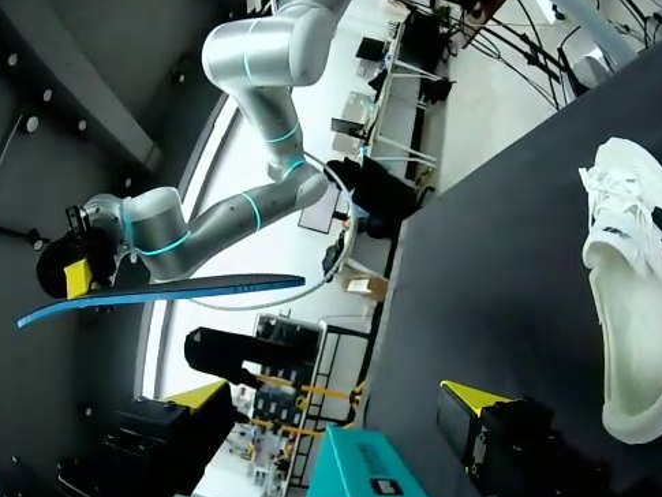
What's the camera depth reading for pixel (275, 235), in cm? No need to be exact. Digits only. 323
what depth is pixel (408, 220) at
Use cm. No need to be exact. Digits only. 100
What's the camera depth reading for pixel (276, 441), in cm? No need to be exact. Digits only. 281
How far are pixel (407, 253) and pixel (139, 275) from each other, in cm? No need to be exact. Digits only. 293
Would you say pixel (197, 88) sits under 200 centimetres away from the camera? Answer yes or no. no
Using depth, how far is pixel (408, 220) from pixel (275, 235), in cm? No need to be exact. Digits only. 241
